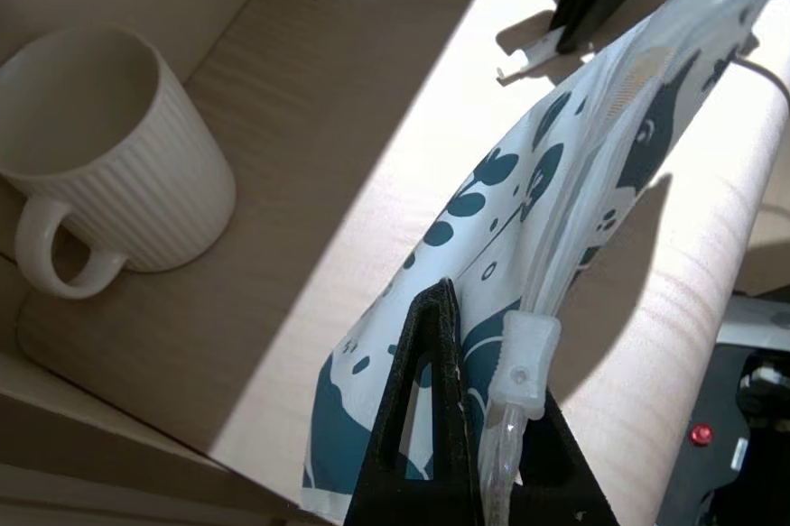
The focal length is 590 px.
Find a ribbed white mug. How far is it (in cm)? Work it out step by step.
Pixel: (89, 130)
Endpoints: (57, 32), (143, 271)
Size in the image = √((143 - 57)² + (271 - 32)²) = 254 px
True size ≈ 12.2 cm
Distance = focal length × true size / size in the image = 590 × 12.2 / 254 = 28.3 cm
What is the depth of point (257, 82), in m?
0.379
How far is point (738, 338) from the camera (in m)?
0.808
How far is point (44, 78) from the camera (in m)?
0.284
